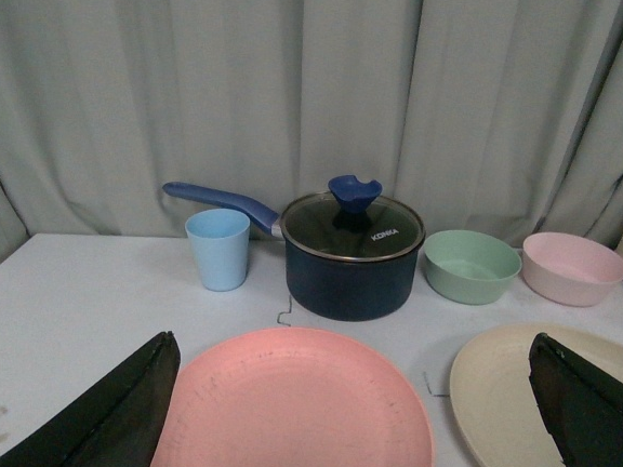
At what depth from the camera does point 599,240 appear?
633 millimetres

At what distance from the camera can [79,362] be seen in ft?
1.437

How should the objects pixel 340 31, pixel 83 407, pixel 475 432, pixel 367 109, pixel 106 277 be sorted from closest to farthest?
1. pixel 83 407
2. pixel 475 432
3. pixel 340 31
4. pixel 367 109
5. pixel 106 277

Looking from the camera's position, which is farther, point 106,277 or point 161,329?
point 106,277

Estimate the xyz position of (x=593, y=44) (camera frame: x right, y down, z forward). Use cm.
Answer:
(31.0, -20.7, 48.0)

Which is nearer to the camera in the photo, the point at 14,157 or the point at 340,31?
the point at 340,31

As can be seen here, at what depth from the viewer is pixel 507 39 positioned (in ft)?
1.569

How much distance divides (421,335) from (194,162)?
1.152 feet

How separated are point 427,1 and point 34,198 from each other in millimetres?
572

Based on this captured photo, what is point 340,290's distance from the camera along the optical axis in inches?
18.72

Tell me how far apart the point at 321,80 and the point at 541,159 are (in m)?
0.303

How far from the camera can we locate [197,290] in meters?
0.546

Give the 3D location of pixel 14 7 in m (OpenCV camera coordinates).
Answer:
(-0.325, -0.248, 0.471)

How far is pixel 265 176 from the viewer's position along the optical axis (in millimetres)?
574

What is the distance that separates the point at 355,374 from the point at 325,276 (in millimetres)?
111

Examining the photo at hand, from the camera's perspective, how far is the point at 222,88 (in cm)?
50.6

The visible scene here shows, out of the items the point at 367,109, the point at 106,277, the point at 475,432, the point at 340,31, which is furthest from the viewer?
the point at 106,277

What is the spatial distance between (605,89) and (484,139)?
0.481 feet

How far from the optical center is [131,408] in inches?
3.04

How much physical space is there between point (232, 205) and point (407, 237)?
220 millimetres

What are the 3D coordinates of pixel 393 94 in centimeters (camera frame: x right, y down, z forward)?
(9.6, -16.3, 51.1)

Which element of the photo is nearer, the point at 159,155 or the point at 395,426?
the point at 395,426

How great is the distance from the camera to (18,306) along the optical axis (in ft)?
1.668
